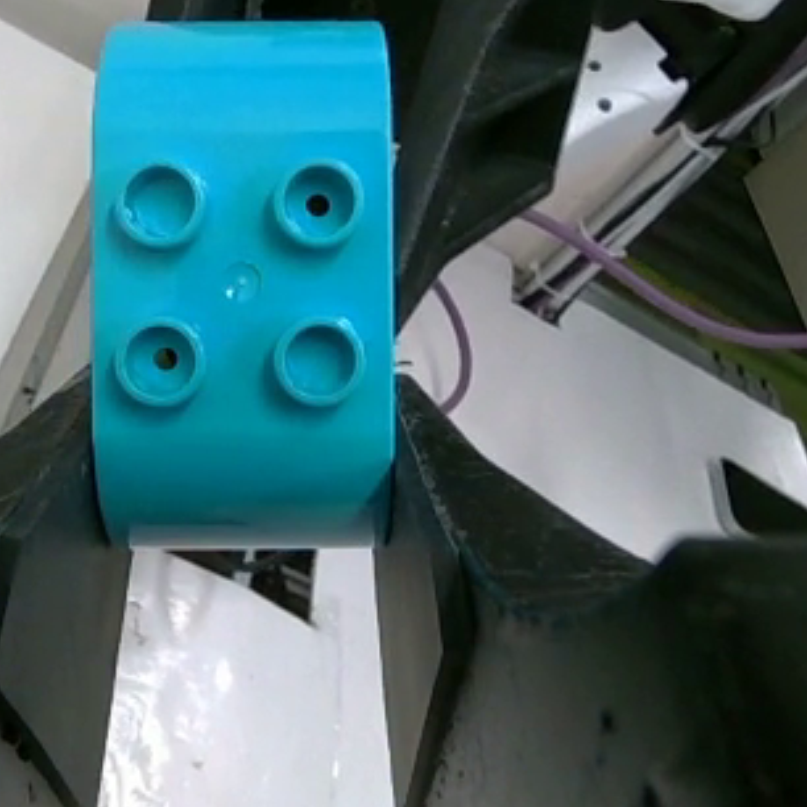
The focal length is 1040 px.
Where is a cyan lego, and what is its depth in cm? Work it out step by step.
Location: (238, 183)
Opposite edges: (243, 25), (243, 544)
Size in pixels = 544 - 25 = 519 px
True size ~ 5.7 cm
Depth = focal length * true size / size in pixels = 1040 * 5.7 / 519 = 11.4 cm
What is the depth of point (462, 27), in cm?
15.5
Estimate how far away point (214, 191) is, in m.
0.107
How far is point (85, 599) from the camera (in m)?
0.106
